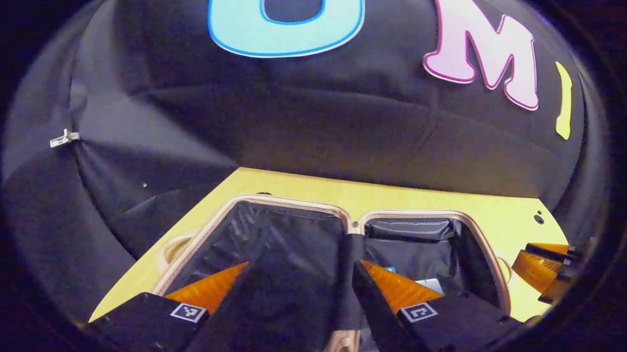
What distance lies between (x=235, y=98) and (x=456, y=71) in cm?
41.5

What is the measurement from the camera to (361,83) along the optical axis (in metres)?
0.302

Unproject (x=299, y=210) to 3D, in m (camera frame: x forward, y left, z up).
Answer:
(0.361, 0.024, -0.070)

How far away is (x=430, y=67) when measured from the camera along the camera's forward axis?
0.253 meters

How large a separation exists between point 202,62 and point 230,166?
307 mm

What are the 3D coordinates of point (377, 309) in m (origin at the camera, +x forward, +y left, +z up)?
(0.076, -0.032, -0.074)

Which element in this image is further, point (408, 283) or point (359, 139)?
point (359, 139)

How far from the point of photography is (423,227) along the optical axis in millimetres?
315

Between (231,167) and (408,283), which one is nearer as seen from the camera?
(408,283)

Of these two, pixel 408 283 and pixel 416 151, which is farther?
pixel 416 151

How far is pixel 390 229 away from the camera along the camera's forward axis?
0.328 m

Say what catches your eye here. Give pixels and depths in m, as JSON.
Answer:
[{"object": "suitcase", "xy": [287, 201], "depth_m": 0.362}, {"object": "wooden table", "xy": [439, 198], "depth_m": 0.419}]

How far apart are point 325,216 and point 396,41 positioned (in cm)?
36.4

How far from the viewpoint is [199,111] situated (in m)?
0.377

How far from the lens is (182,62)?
11.47 inches

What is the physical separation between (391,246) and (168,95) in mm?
585

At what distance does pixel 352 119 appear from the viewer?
35.4cm

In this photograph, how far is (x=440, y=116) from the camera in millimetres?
311
